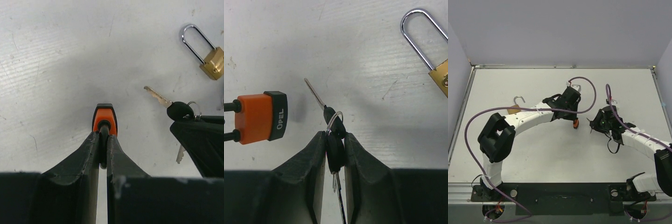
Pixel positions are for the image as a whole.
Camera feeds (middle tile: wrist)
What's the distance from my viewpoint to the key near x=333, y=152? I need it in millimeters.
About 119mm.
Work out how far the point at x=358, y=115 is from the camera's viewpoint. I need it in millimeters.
The point at x=358, y=115 sits about 194mm away.
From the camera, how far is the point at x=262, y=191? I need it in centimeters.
About 3.3cm from the camera.
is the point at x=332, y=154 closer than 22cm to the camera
Yes
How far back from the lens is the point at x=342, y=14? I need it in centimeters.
I'd say 18.7cm.
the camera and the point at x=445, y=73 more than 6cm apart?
Yes
